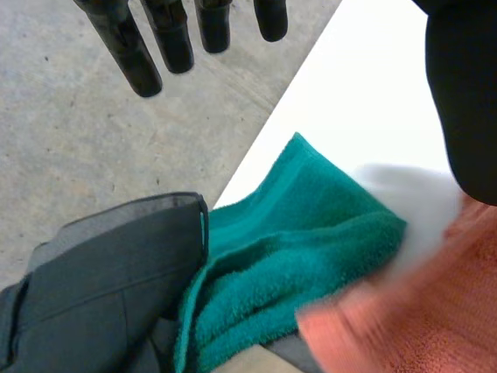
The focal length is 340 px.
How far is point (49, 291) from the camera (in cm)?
19.9
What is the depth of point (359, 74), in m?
0.384
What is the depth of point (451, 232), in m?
0.181
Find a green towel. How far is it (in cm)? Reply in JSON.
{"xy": [289, 256], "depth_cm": 19.8}
